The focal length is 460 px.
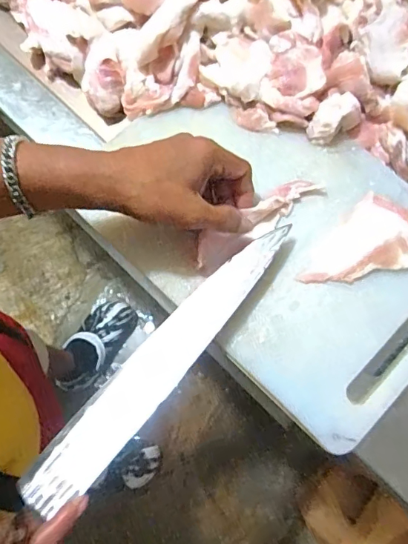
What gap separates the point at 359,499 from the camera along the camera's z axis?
88.8 cm

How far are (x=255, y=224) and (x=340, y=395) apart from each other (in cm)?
16.2

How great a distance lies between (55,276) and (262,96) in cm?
91.4

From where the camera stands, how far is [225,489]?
1.087 metres

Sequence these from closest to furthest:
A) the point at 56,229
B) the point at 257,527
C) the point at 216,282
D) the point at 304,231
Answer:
the point at 216,282 → the point at 304,231 → the point at 257,527 → the point at 56,229

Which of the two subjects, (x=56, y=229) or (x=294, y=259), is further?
(x=56, y=229)

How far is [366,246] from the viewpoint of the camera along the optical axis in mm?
406

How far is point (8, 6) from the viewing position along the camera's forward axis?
1.671 feet

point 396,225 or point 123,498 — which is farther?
point 123,498

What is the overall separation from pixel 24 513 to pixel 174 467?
82.5 cm

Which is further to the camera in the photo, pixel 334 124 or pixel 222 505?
pixel 222 505

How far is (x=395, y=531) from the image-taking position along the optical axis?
81.1 cm

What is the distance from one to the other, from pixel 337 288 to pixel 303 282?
0.029m

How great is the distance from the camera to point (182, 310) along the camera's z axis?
370mm

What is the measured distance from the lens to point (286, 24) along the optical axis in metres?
0.430

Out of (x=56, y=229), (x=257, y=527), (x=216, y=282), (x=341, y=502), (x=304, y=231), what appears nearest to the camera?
(x=216, y=282)

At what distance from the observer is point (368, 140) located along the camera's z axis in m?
0.455

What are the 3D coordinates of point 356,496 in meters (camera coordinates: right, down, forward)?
(0.295, 0.436, 0.895)

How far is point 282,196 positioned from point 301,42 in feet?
0.473

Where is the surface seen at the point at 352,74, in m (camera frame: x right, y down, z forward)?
(0.141, -0.187, 0.443)

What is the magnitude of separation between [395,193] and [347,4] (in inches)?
7.14

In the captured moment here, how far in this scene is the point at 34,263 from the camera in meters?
1.221

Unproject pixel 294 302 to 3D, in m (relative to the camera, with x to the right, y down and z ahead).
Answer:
(0.077, 0.027, 0.399)
